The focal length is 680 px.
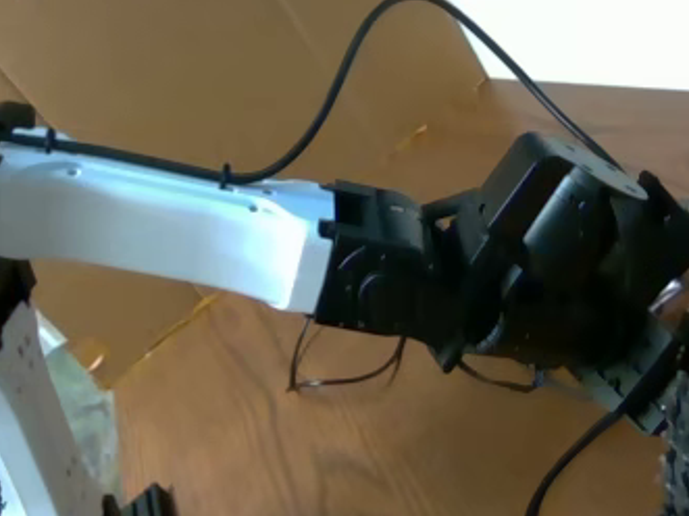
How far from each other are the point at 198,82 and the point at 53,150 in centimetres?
68.2

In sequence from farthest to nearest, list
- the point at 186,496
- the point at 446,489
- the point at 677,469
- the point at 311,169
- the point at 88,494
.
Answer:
1. the point at 311,169
2. the point at 186,496
3. the point at 446,489
4. the point at 88,494
5. the point at 677,469

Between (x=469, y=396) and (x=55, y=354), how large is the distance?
70.1 cm

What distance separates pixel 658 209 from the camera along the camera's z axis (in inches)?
16.03

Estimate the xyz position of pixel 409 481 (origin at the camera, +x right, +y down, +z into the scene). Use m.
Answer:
(0.052, 0.184, 0.569)

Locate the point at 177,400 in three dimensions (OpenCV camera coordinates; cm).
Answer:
(-22.3, 19.0, 89.9)

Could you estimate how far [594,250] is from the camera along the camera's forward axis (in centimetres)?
35.5

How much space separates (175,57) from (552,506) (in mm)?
766

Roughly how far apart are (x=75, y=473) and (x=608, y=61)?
754mm

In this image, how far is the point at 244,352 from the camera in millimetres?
894

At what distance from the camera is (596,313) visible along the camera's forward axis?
0.402m

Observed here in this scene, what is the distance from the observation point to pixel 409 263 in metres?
0.343

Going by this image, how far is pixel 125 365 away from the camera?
107.1 cm

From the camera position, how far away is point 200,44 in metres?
0.961

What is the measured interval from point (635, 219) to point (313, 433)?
42.8cm

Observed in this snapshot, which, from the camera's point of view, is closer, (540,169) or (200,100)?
(540,169)

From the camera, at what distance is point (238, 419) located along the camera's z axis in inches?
30.78

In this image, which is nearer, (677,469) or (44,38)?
(677,469)

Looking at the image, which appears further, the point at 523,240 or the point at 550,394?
the point at 550,394

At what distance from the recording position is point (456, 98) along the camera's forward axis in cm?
112.3

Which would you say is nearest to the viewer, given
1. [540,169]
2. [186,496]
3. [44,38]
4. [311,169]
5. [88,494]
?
[540,169]

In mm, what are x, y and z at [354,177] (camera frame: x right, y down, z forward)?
(16, -131, 1099)

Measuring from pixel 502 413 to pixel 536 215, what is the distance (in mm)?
264
